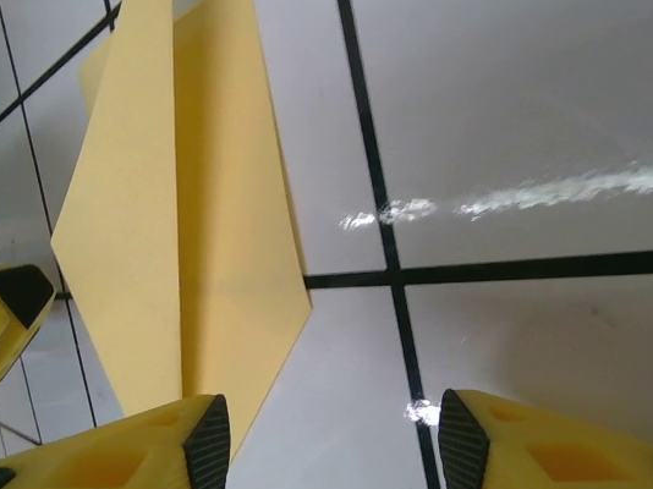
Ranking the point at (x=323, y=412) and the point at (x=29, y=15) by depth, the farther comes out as the point at (x=29, y=15).
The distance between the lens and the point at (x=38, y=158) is 23.4cm.
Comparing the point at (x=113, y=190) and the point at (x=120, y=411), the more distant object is the point at (x=120, y=411).
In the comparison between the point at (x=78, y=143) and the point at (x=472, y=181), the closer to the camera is the point at (x=472, y=181).
